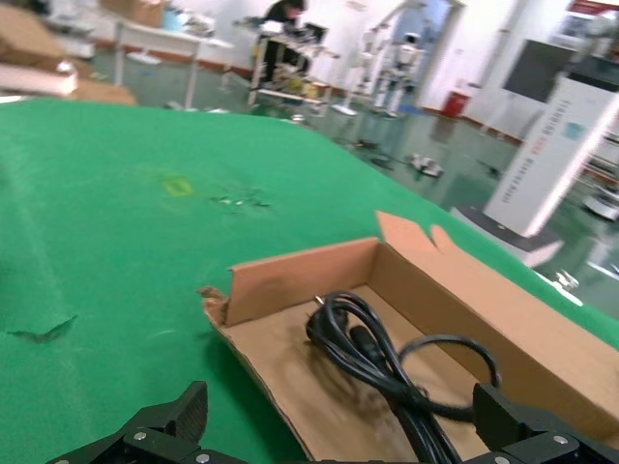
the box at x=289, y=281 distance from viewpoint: 319 mm
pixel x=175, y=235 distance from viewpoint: 382 mm
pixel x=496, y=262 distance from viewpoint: 554 mm
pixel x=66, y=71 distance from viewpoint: 1553 mm
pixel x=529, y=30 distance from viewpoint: 5584 mm
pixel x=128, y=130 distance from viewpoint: 569 mm
